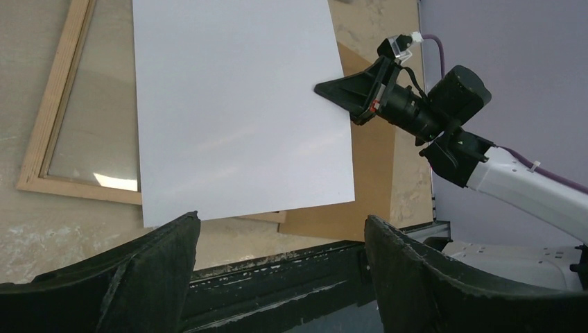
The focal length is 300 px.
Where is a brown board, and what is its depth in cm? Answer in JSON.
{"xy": [333, 221], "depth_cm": 58.4}
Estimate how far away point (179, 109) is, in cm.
40.6
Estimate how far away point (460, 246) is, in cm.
54.6
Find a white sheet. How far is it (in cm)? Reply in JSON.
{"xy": [245, 139], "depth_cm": 42.2}
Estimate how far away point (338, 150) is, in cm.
44.8
